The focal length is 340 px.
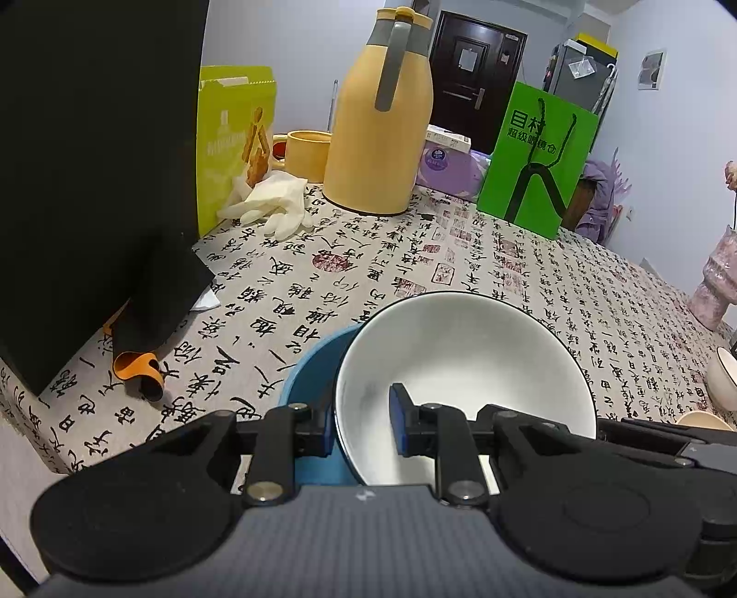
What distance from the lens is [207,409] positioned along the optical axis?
0.211m

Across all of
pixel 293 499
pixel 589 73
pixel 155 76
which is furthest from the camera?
pixel 589 73

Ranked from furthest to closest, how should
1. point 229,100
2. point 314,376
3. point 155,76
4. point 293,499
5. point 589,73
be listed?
point 589,73 > point 229,100 > point 155,76 > point 314,376 > point 293,499

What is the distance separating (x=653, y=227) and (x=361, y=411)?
196.1 cm

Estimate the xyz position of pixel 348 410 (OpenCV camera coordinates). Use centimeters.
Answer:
(-0.7, 3.9, 12.6)

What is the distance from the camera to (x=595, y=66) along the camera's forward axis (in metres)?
1.924

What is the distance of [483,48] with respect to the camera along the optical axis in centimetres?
341.7

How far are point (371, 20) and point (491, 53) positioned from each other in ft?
7.939

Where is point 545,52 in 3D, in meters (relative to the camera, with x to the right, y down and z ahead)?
(2.323, -3.309, 3.128)

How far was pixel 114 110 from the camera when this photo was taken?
17.4 centimetres

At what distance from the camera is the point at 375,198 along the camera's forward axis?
1.599 feet

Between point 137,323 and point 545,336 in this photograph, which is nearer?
point 545,336

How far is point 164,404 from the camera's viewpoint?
0.672ft

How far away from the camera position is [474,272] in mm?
430

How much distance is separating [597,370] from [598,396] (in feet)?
0.152

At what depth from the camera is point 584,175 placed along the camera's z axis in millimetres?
1054

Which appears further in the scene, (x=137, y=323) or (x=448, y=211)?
(x=448, y=211)

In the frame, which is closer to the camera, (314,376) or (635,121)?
(314,376)

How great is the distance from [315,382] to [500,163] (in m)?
0.573

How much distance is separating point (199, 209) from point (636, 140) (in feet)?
8.274

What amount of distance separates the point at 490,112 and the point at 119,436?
493.1cm

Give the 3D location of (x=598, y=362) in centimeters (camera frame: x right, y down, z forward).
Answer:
(27.1, 6.7, 33.6)

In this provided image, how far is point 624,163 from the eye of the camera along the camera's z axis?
172.3 centimetres
